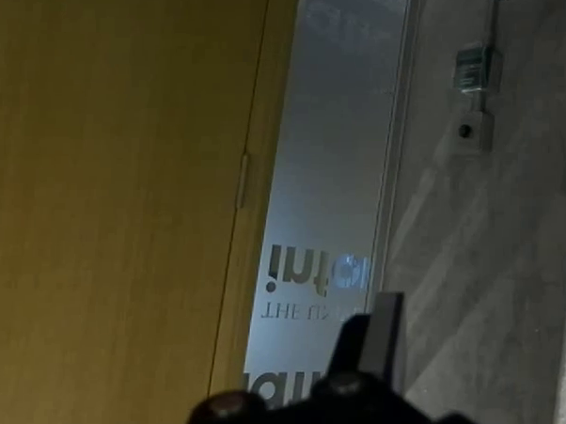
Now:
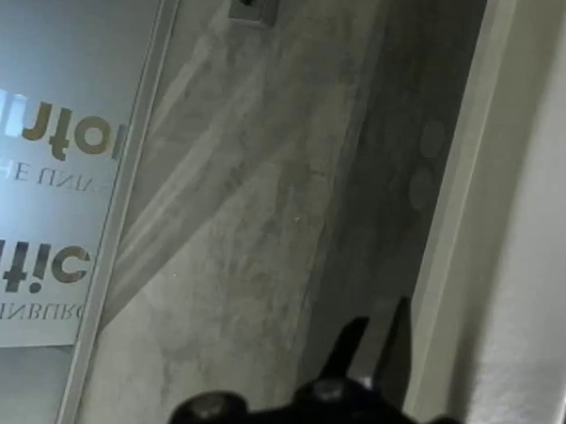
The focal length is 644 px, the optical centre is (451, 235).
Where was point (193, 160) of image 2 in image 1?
[430, 282]
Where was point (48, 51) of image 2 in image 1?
[308, 205]
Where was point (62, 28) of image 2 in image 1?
[317, 185]
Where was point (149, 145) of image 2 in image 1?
[389, 272]
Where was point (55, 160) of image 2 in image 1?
[319, 297]
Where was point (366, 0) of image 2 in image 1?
out of view
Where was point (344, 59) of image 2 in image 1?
[564, 173]
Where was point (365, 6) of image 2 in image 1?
out of view
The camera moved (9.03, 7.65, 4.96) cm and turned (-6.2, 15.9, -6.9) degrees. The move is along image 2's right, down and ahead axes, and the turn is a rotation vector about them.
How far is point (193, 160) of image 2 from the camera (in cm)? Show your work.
In image 1: (430, 282)
Lens distortion: small
With the camera's turn undone = (430, 282) rotated by (6.2, -15.9, 6.9) degrees = (244, 198)
Parallax in x = 244 - 193 = 51 px
Pixels from centre = 244 - 451 = -207 px
Depth = (focal length × move right - pixels from centre × move ahead) / parallax = (644 × 9.03 - (-207) × 4.96) / 51 = (5815.32 - (-1026.72)) / 51 = 6842.04 / 51 = 134.2 cm
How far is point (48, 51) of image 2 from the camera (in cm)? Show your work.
In image 1: (308, 205)
Lens distortion: small
With the camera's turn undone = (308, 205) rotated by (6.2, -15.9, 6.9) degrees = (109, 96)
Parallax in x = 109 - 48 = 61 px
Pixels from centre = 109 - 451 = -342 px
Depth = (focal length × move right - pixels from centre × move ahead) / parallax = (644 × 9.03 - (-342) × 4.96) / 61 = (5815.32 - (-1696.32)) / 61 = 7511.64 / 61 = 123.1 cm
